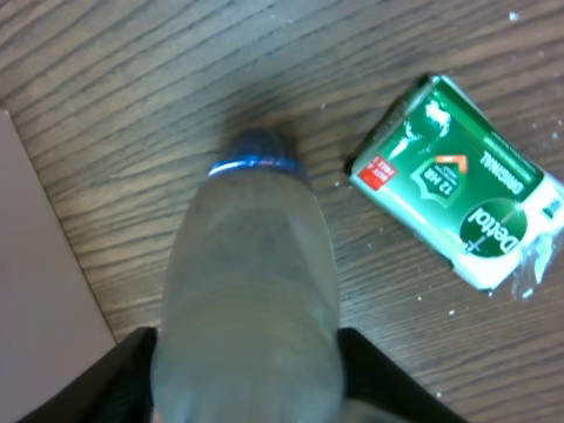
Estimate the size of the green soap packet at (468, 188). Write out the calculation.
Physical size ≈ 9.7 cm
Endpoints: (384, 117), (552, 259)
Size in the image = √((552 - 384)² + (259 - 117)²) = 220 px
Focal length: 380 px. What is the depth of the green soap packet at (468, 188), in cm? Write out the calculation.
Distance = focal length · physical size / size in the image = 380 · 9.7 / 220 = 16.8 cm
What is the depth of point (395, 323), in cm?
21.1
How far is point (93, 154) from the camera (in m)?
0.19
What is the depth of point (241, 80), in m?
0.18
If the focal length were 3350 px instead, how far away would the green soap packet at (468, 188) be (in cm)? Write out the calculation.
Distance = focal length · physical size / size in the image = 3350 · 9.7 / 220 = 147.7 cm
